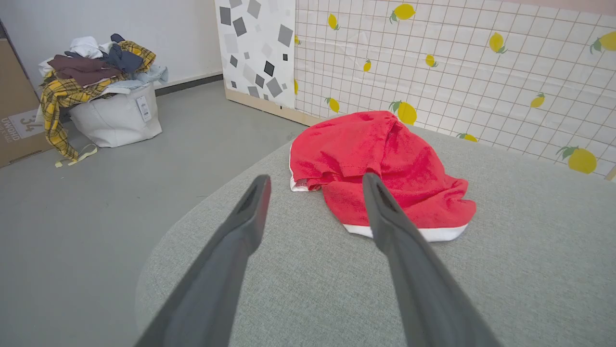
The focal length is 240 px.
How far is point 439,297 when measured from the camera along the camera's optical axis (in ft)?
0.181

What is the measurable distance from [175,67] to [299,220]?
5.776 feet

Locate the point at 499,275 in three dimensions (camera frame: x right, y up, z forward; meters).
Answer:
(0.179, -0.103, 0.209)

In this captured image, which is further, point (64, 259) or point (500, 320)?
point (64, 259)

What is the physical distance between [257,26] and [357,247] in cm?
122.1

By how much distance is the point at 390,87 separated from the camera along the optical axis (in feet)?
3.117

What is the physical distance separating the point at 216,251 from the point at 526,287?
273 mm

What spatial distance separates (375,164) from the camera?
27.6 centimetres

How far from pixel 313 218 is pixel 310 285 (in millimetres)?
77

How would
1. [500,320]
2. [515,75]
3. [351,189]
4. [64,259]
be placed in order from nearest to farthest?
[500,320] < [351,189] < [64,259] < [515,75]

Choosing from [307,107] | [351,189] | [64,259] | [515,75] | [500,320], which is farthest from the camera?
[307,107]

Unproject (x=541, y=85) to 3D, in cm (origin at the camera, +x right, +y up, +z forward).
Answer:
(72.8, 24.5, 69.2)

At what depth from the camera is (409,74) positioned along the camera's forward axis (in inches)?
34.96

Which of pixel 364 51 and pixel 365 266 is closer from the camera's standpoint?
pixel 365 266

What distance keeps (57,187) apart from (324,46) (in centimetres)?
121.0

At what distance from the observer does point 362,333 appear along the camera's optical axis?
0.597ft

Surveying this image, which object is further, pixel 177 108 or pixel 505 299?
pixel 177 108

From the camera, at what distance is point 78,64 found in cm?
85.1

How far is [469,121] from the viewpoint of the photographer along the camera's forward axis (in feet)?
2.784

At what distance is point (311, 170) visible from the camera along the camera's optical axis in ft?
1.036

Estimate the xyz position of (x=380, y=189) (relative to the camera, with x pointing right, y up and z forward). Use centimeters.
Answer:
(3.1, -1.0, 9.6)

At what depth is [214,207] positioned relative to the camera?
303 millimetres

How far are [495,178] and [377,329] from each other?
0.284 m
